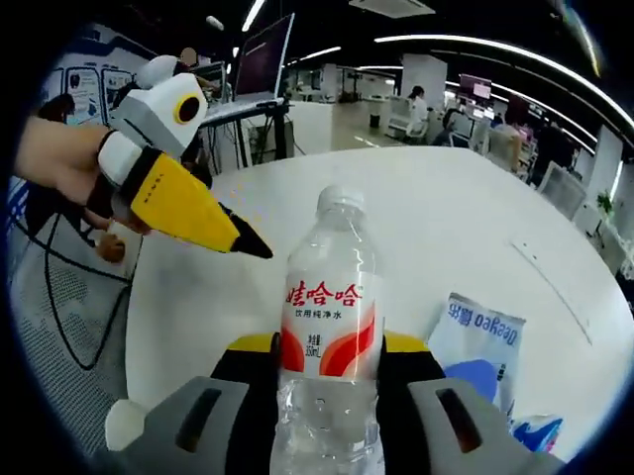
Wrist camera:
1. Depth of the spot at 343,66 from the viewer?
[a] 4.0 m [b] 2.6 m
a
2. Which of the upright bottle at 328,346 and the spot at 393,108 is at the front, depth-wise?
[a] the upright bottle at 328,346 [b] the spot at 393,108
a
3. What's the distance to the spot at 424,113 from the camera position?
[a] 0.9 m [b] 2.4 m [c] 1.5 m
b
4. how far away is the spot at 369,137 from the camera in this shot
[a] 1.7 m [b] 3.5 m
b
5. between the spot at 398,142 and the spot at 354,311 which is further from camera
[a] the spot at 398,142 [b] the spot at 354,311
a
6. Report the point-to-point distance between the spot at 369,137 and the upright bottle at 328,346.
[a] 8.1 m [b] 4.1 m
b
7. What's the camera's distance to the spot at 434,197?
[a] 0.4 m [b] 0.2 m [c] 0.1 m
a
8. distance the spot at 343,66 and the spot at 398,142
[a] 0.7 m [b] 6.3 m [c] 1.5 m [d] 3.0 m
d
